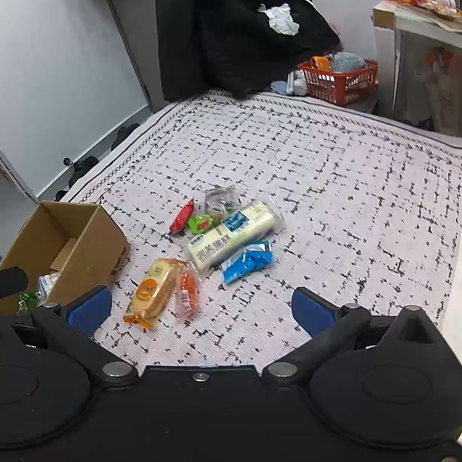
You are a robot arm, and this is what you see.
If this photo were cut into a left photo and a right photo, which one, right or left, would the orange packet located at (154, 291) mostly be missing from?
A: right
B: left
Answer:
A: right
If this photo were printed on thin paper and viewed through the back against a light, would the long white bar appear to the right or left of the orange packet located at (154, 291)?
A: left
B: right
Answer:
A: left
